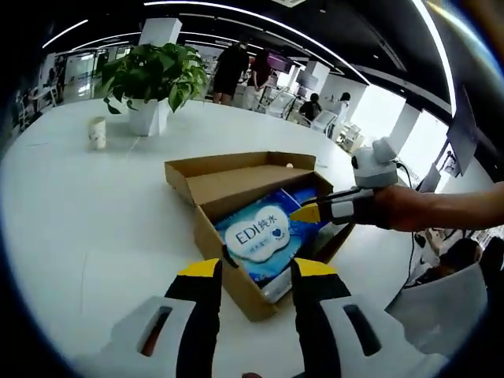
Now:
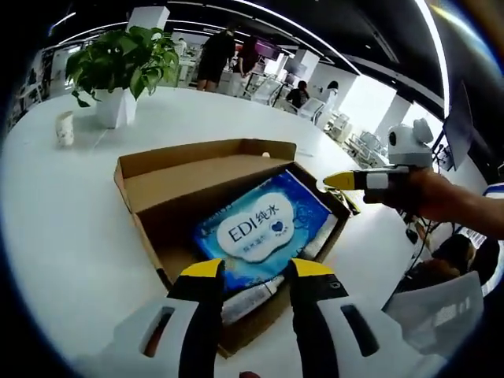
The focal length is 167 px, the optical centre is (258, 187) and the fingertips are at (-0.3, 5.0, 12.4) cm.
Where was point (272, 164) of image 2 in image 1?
[295, 173]
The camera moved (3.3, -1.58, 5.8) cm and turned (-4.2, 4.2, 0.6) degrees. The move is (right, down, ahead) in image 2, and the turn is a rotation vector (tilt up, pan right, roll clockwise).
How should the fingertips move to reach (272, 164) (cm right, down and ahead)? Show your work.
Match in image 1: (295, 173)
Lens distortion: too large to triangulate
Depth ~ 30.3 cm
Right of the camera = (x - centre x) * depth / focal length = (272 - 258) * 30.3 / 167 = 2.5 cm
Down from the camera = (y - centre y) * depth / focal length = (164 - 187) * 30.3 / 167 = -4.2 cm
Offset = (right, down, depth) - fingertips = (2.5, -4.2, 30.3) - (-0.3, 5.0, 12.4) = (2.8, -9.2, 17.9) cm
Would closing now pinch that exact spot? no
